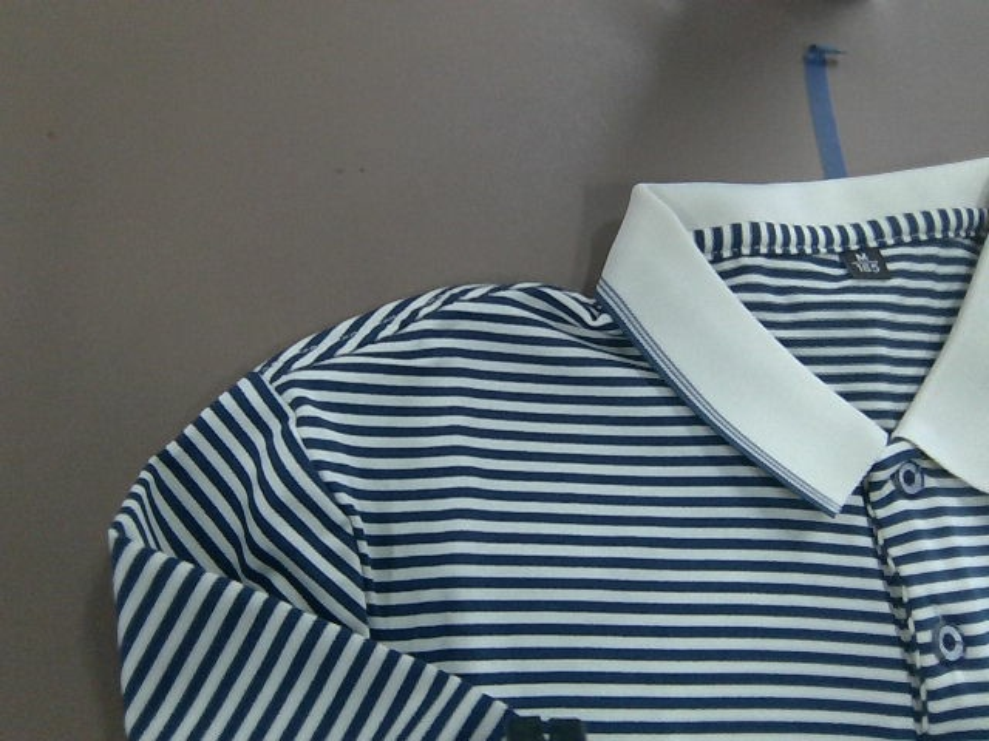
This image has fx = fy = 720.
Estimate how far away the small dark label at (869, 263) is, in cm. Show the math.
Real size ≈ 1.5 cm
Edges: (844, 263), (884, 263)
Size in the image = 884 - 844 = 40 px
Distance from the camera = focal length · real size / size in the image = 720 · 1.5 / 40 = 27.0 cm
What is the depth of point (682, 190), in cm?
25.5
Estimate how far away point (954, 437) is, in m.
0.241
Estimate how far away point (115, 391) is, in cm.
20.7
